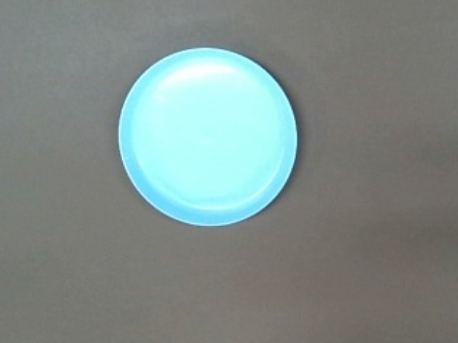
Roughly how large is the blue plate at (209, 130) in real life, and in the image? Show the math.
Real span: about 18.5 cm
Edges: (207, 48), (207, 225)
Span in the image = 225 - 48 = 177 px
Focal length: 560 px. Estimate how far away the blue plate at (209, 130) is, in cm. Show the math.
Distance = focal length * real span / span in the image = 560 * 18.5 / 177 = 58.5 cm
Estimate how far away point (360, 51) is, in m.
0.584
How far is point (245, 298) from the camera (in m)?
0.632
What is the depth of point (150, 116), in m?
0.592
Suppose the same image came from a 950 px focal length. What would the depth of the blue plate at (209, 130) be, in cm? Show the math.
Distance = focal length * real span / span in the image = 950 * 18.5 / 177 = 99.3 cm
